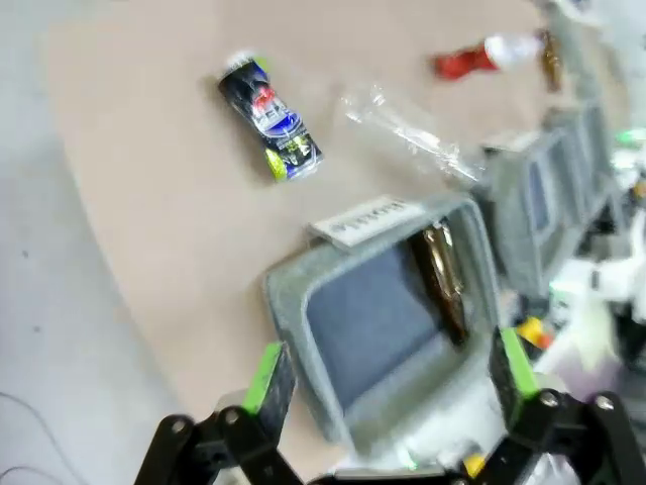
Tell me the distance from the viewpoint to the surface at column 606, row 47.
149.9 cm
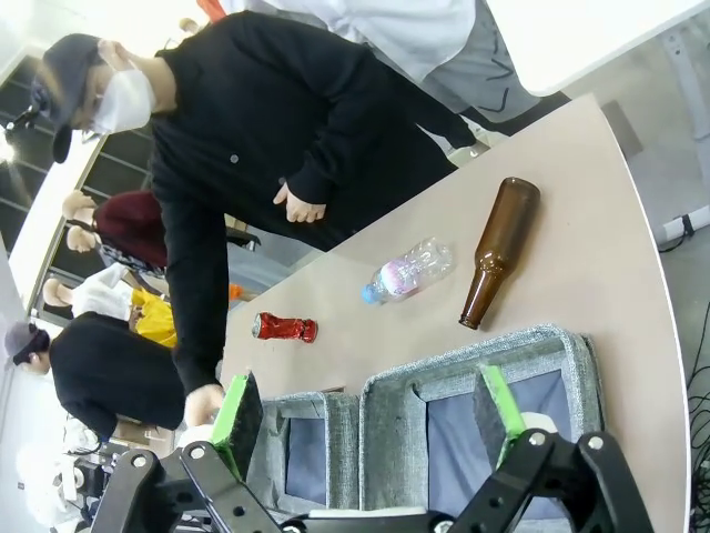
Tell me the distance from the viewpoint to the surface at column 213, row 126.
67.0 cm
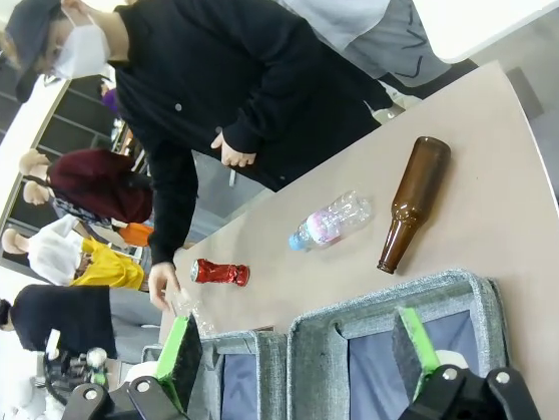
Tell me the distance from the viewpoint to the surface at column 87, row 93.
568.3 cm
